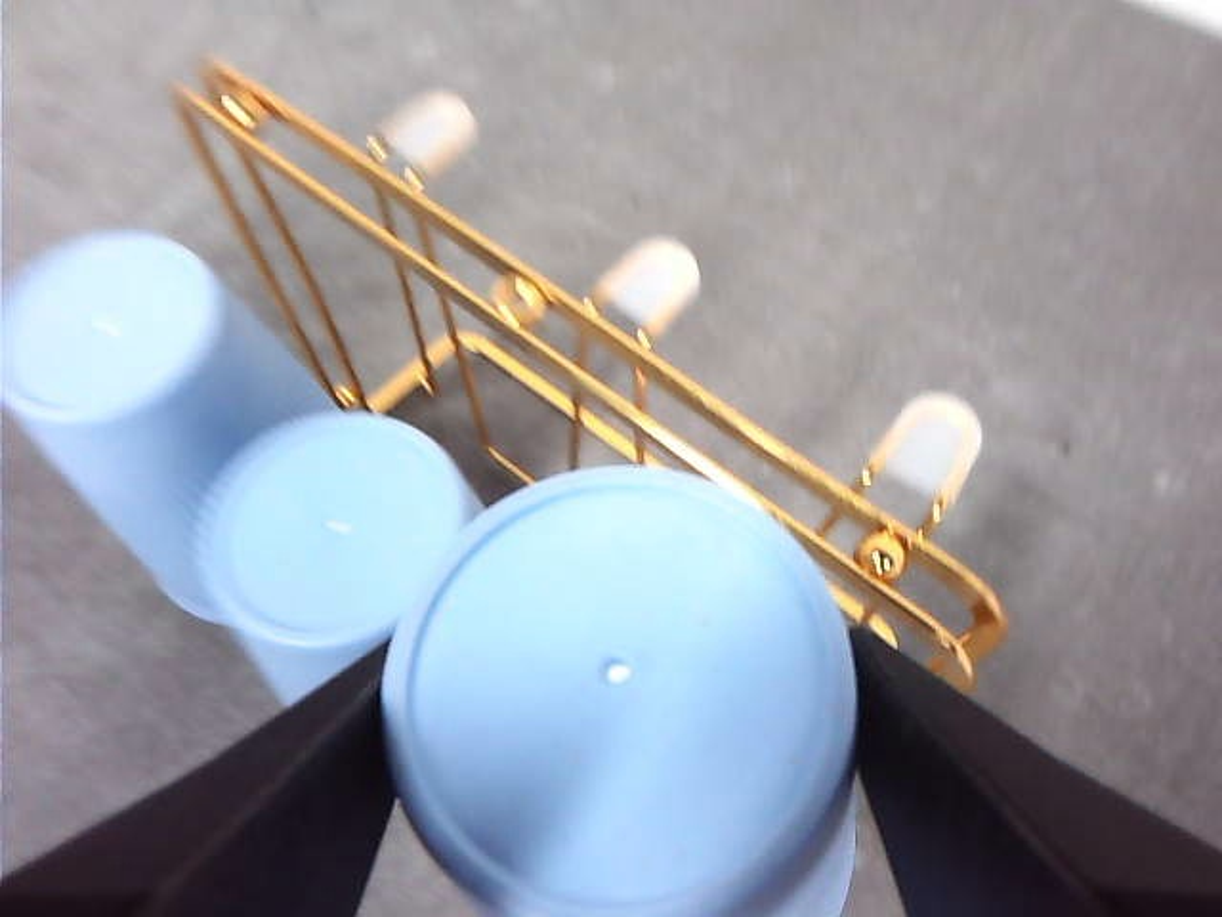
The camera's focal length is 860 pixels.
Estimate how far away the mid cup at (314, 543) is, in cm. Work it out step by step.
Actual size ≈ 5.7 cm
Opposite edges: (220, 612), (444, 449)
Size in the image = sqrt((444 - 220)^2 + (612 - 449)^2) = 277 px
Distance = focal length * actual size / size in the image = 860 * 5.7 / 277 = 17.7 cm
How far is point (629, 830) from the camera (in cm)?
9.4
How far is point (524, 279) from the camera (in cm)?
18.4
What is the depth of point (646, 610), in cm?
10.7
